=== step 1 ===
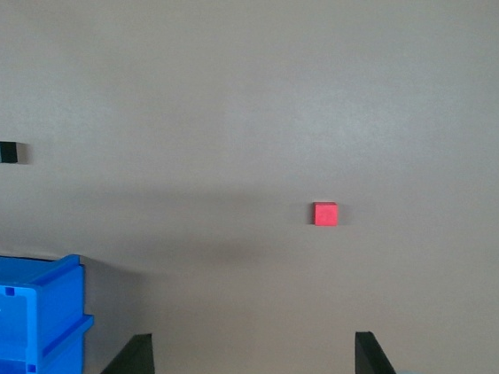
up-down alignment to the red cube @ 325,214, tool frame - 13mm up
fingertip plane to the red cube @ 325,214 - 392mm
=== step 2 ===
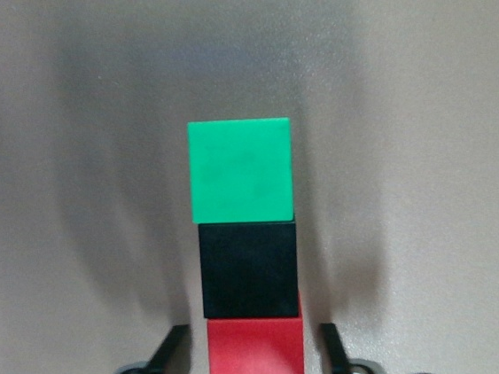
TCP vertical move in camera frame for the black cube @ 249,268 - up
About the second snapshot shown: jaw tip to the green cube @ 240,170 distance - 91mm
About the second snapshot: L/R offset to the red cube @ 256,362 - 3mm right
